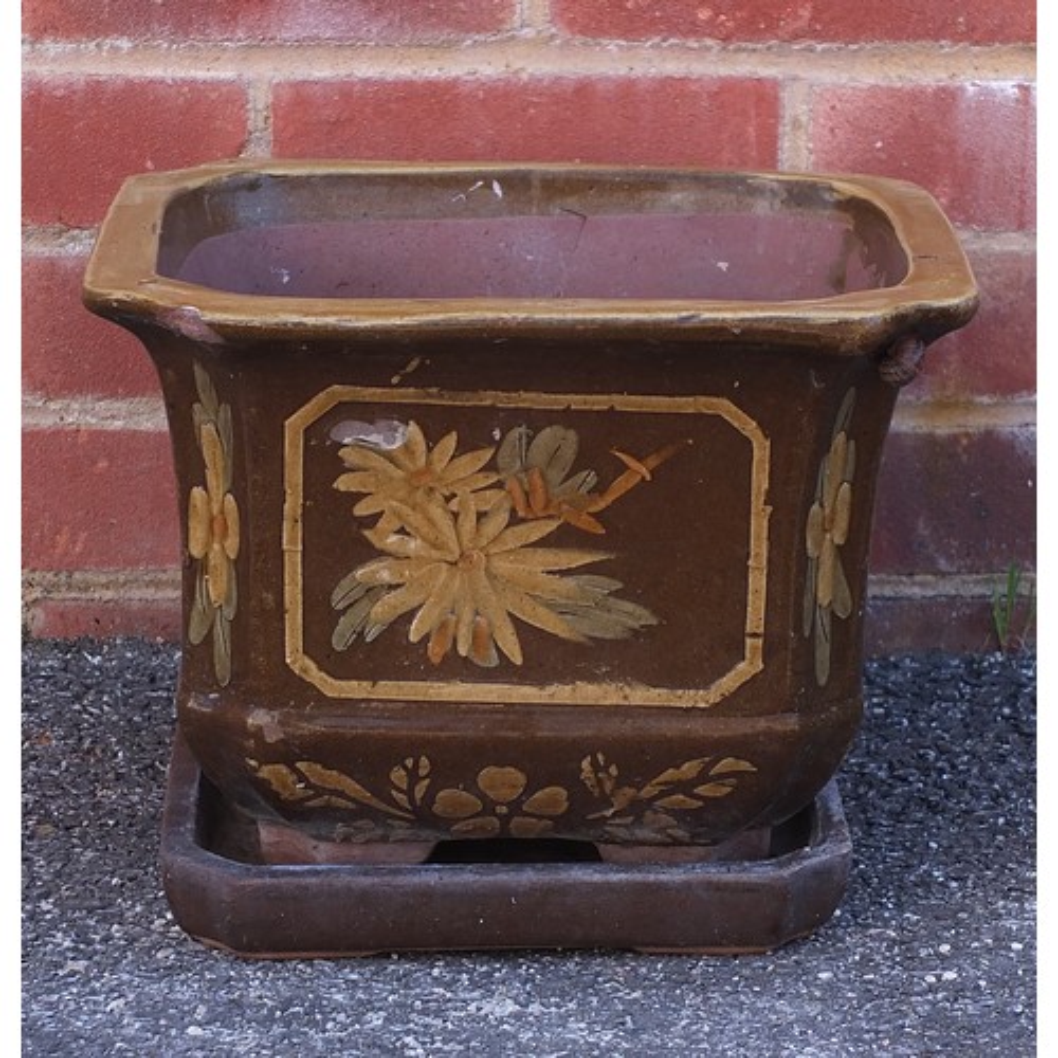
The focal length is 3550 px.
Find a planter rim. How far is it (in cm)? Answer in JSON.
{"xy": [381, 318], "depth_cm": 127.4}
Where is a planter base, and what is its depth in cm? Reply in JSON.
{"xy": [491, 887], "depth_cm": 135.6}
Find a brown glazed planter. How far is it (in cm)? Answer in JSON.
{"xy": [517, 523], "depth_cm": 131.9}
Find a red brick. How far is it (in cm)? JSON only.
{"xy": [532, 119], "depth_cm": 157.2}
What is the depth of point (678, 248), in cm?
149.4
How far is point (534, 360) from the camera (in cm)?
129.5
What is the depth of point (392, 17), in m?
1.558
